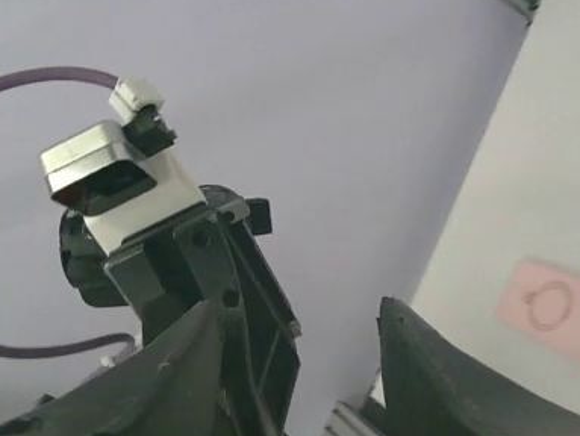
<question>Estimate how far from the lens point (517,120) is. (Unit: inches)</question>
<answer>32.8 in</answer>
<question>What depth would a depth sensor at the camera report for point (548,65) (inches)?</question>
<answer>32.3 in</answer>
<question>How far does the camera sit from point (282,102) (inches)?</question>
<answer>34.2 in</answer>
